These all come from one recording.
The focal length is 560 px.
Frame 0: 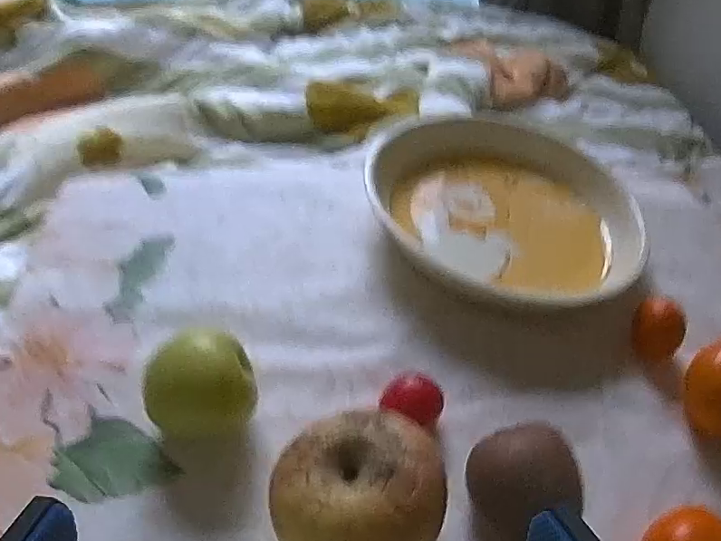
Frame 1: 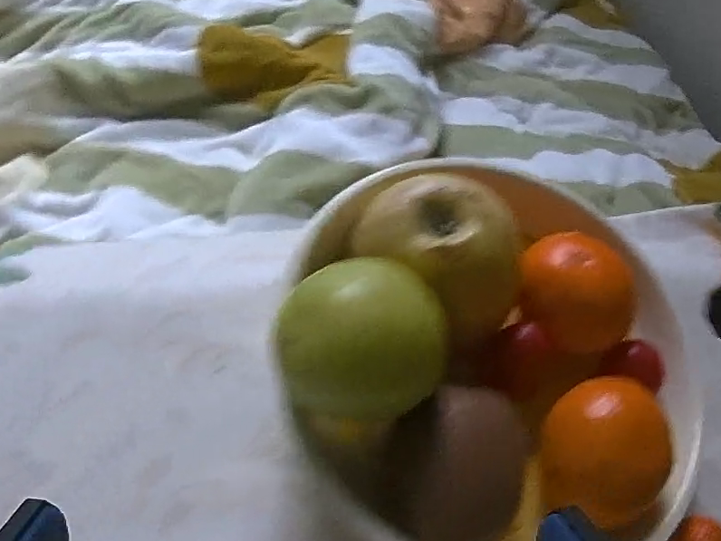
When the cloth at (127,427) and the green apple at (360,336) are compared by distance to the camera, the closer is the green apple.
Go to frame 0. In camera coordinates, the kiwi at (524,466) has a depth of 223 millimetres.
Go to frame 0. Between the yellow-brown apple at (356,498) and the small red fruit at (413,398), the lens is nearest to the yellow-brown apple.
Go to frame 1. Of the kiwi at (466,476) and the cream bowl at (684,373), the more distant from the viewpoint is the cream bowl.
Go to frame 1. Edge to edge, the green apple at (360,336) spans 56 millimetres.
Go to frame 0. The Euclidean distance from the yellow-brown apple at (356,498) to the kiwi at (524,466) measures 81 millimetres.
